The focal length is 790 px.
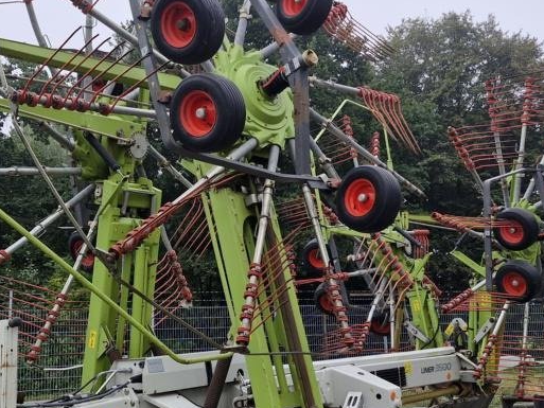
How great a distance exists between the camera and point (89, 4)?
5.12 m

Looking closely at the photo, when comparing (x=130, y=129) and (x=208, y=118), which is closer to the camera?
(x=208, y=118)

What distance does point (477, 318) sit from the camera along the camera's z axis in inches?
379

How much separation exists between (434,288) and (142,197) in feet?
18.2

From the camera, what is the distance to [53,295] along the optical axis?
5.79 m

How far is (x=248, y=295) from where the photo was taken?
4.53 metres

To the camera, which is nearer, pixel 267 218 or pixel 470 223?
pixel 267 218

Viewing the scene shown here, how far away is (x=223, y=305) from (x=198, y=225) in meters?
8.46

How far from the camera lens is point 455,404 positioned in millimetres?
8025

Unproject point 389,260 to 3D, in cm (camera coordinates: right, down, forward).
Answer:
(116, 55, 779)

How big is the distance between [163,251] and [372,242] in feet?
9.72

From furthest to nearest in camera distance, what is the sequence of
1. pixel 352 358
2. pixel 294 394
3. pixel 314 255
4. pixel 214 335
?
pixel 214 335 > pixel 314 255 > pixel 352 358 > pixel 294 394

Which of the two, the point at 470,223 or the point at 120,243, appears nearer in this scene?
the point at 120,243

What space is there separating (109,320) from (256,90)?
69.9 inches

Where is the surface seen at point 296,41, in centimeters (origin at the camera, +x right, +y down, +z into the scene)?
(17, -111, 545)

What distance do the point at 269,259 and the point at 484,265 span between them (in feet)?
20.0

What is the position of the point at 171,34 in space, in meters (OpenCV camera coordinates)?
(-0.55, -0.93, 4.36)

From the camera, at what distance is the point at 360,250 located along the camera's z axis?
9.68 meters

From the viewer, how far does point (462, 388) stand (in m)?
7.84

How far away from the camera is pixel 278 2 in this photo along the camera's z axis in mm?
4958

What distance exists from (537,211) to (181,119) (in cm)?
795

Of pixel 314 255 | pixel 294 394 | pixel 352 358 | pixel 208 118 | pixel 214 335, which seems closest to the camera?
pixel 208 118

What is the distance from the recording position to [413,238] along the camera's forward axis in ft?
32.8
